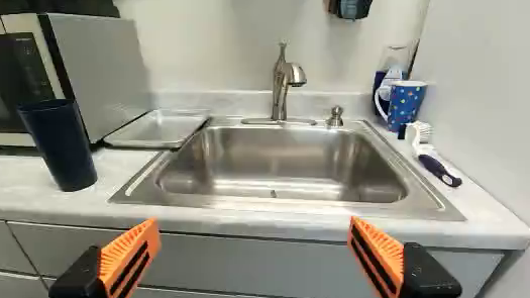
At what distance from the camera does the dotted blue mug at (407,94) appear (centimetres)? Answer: 63.3 centimetres.
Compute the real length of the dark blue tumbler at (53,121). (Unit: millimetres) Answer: 172 millimetres.
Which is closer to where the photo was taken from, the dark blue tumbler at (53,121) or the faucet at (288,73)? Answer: The dark blue tumbler.
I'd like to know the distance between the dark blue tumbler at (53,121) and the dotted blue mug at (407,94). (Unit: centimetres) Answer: 79.5 centimetres.
